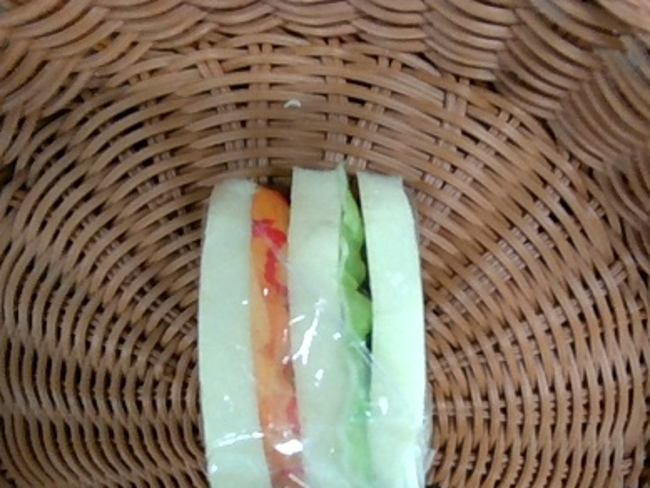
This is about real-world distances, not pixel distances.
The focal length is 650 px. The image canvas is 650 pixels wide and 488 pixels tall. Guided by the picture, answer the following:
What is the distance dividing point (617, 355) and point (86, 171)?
16.0 centimetres

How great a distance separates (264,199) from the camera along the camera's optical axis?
15.3 centimetres

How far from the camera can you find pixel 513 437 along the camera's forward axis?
0.188 meters

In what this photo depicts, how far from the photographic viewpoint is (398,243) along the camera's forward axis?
14.7 cm

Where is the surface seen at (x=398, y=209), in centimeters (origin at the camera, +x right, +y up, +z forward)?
(1.7, 0.8, 15.1)

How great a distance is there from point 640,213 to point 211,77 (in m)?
0.118

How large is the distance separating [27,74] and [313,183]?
7.8 centimetres

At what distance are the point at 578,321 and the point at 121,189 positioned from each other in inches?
5.26

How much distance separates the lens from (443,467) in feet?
0.633

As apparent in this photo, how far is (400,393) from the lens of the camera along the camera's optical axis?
0.135m

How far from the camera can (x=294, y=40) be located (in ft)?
0.567

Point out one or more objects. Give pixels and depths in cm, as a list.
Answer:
- basket floor (597,316): 17.8 cm
- sandwich (314,353): 13.6 cm

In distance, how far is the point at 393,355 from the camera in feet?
0.451

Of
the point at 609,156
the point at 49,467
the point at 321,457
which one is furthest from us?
the point at 49,467

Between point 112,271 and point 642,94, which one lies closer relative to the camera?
point 642,94

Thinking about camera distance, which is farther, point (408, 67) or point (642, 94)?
point (408, 67)

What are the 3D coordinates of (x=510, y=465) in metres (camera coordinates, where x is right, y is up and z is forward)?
(0.057, -0.068, 0.190)

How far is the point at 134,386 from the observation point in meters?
0.203
